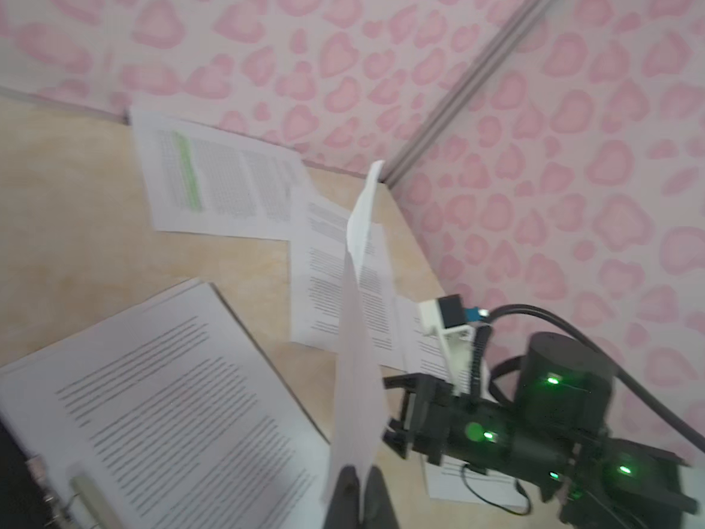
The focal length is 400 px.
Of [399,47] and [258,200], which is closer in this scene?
[258,200]

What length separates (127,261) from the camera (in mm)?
438

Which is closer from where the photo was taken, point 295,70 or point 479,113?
point 295,70

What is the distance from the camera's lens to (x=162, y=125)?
0.588 metres

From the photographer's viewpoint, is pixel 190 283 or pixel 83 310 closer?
pixel 83 310

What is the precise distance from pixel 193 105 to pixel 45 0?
0.657 ft

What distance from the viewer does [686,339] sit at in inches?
23.52

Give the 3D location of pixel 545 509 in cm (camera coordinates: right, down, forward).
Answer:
(29.6, 35.1, 61.8)

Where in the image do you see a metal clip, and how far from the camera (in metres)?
(104, 516), 0.307 metres

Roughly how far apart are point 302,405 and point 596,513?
293 millimetres

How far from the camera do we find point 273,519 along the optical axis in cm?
37.8

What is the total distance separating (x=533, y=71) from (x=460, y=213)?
0.927ft

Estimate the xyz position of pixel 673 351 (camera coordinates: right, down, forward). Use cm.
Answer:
(49.0, 12.3, 60.9)

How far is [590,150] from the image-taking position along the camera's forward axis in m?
0.682

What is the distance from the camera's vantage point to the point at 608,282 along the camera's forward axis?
667 mm

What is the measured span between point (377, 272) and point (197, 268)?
31.6cm

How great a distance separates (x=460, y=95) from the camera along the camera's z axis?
0.818m

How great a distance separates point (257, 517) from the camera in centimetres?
37.0
